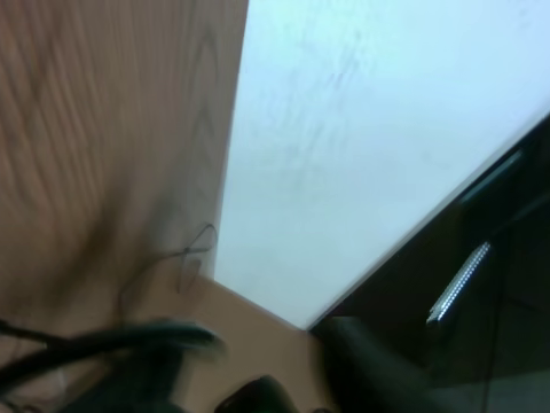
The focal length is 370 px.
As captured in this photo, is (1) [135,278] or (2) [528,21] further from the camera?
(1) [135,278]

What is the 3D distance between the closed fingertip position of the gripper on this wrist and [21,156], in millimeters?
232

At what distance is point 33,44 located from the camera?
210 millimetres

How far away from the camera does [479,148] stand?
52.7 centimetres

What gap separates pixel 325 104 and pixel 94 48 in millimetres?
365

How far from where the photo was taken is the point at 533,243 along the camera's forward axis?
1939 mm

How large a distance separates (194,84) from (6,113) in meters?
0.247

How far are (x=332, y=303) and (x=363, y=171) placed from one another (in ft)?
1.738

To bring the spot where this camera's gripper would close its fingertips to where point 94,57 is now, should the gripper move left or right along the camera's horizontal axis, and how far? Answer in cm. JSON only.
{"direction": "left", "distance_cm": 12.5}

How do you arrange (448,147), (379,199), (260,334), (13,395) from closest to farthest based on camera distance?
1. (13,395)
2. (448,147)
3. (379,199)
4. (260,334)

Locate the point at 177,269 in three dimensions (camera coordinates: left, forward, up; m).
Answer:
(0.212, 0.789, -0.134)

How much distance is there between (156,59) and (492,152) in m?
0.453

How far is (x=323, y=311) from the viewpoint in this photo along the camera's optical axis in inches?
43.72

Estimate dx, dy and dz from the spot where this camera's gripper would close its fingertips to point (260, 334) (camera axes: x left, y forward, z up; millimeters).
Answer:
(43, 1132, -388)

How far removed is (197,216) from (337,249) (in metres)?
0.320

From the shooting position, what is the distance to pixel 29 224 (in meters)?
0.282

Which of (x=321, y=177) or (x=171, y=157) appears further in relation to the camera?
(x=321, y=177)

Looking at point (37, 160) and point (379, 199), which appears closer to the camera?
point (37, 160)

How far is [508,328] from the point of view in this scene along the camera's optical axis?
183.5 centimetres

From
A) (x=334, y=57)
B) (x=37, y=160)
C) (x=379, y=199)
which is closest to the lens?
(x=37, y=160)

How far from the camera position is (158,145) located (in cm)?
42.6

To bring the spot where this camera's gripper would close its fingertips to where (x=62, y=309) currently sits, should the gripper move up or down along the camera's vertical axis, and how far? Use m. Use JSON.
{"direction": "down", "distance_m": 0.081}

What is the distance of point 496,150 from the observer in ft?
1.707

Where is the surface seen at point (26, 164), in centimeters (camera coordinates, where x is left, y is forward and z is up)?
(17.4, 24.9, 2.9)

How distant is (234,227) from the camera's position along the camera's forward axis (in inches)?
37.10

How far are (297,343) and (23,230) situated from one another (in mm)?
1087

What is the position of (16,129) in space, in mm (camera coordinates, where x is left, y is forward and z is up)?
(166, 227, 50)
